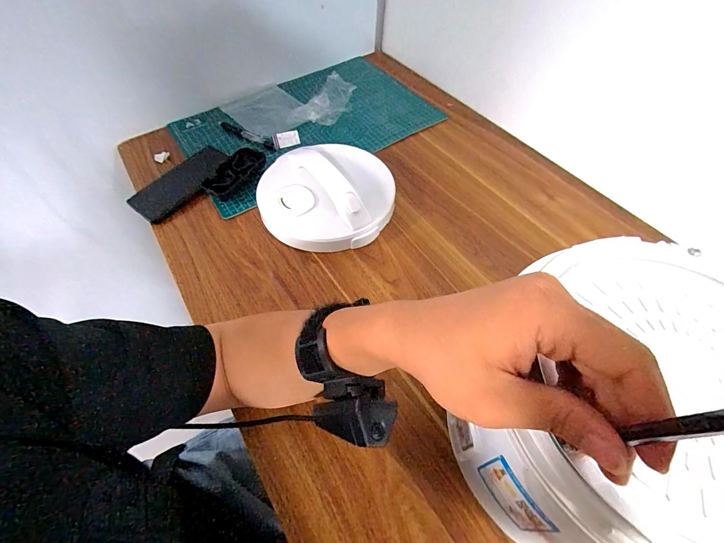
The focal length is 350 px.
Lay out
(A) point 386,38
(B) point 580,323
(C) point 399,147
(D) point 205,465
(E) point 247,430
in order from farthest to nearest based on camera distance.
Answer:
(A) point 386,38, (C) point 399,147, (D) point 205,465, (E) point 247,430, (B) point 580,323

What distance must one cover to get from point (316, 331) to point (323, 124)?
1.630 ft

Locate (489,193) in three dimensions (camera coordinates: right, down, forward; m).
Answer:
(0.202, -0.124, 0.549)

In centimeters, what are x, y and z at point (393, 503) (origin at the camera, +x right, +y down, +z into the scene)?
(2.9, 21.4, 31.9)

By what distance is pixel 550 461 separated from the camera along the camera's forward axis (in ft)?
0.58

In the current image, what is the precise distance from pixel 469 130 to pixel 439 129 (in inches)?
2.14

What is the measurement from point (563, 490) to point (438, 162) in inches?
19.72

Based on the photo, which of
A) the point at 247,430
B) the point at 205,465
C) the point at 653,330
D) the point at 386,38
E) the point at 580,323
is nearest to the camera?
the point at 580,323

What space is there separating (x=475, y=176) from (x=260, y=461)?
50.0cm

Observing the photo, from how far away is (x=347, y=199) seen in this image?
466mm

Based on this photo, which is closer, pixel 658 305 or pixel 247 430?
pixel 658 305

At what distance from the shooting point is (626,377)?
0.13 m

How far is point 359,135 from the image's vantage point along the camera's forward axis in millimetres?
623

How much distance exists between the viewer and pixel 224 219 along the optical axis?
52.0 centimetres

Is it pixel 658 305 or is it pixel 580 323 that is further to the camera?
pixel 658 305

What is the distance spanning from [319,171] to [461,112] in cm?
34.0

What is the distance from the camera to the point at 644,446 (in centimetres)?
13.1

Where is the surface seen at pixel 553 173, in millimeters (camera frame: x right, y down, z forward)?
(309, -158, 559)

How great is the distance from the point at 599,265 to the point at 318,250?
12.97 inches

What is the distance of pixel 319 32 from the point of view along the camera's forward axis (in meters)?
0.80

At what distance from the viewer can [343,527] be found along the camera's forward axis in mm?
310

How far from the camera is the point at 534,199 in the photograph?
1.756 ft
